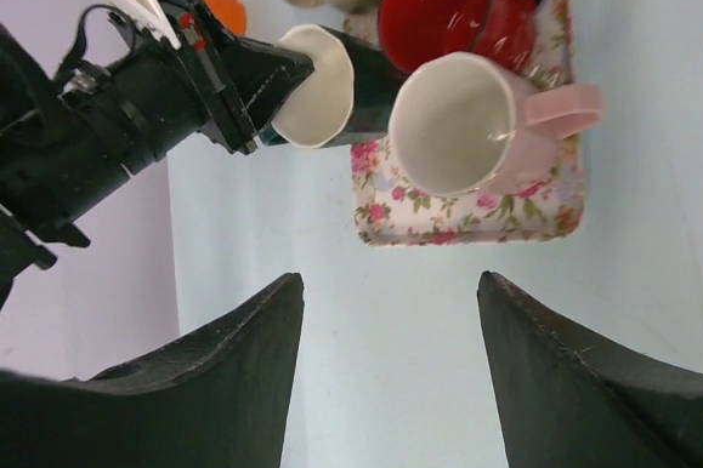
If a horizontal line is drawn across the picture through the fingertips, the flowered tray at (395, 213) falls above it.
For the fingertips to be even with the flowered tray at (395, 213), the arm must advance 209 mm.
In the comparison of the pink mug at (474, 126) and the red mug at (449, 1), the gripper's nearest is the pink mug.
